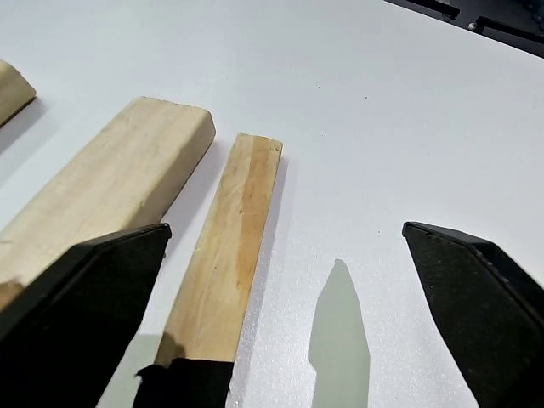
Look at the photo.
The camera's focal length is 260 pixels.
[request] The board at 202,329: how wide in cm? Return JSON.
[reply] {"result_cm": 2.6}
